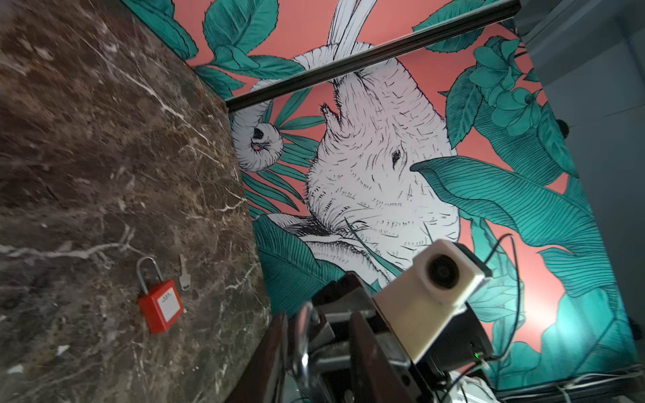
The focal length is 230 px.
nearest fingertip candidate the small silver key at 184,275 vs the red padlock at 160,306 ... The red padlock.
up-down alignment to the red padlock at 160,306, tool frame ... 15.2 cm down.
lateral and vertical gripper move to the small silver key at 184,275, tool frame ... 20.2 cm to the left and 17.7 cm down.
